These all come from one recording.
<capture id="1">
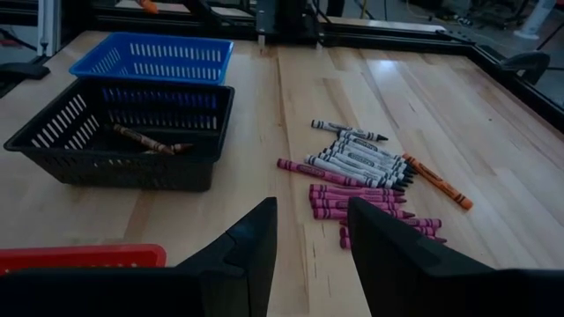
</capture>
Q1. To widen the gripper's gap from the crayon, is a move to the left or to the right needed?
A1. left

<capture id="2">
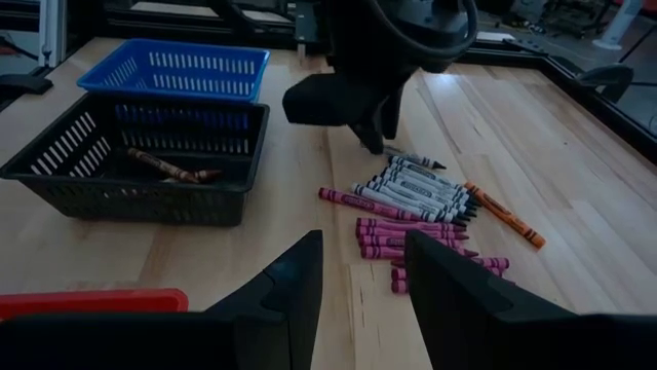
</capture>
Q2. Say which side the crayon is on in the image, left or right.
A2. right

